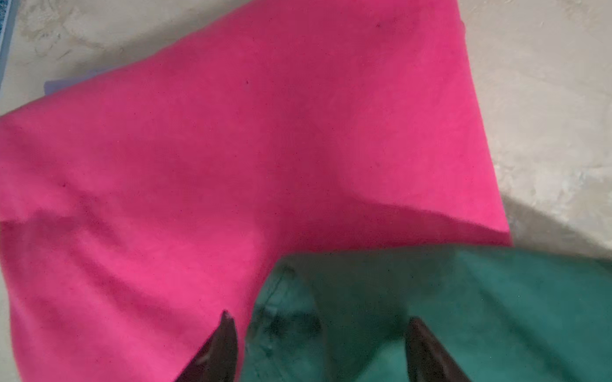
**Question:** How far do you reckon pixel (505, 134) is from pixel (564, 120), in cm?
**Answer:** 3.4

**Question:** Which sits further from the lens, pixel (276, 77) or pixel (505, 134)?
**Answer:** pixel (505, 134)

**Question:** Depth to pixel (111, 329), please. (Unit: cm)
**Answer:** 14.3

**Question:** Camera-to-pixel (564, 120) range, in cm?
**Answer:** 15.7

**Question:** Quick one: depth of pixel (443, 189), in cm?
**Answer:** 13.4

**Question:** Can you measure pixel (167, 73) to pixel (276, 77), in cm?
**Answer:** 5.0

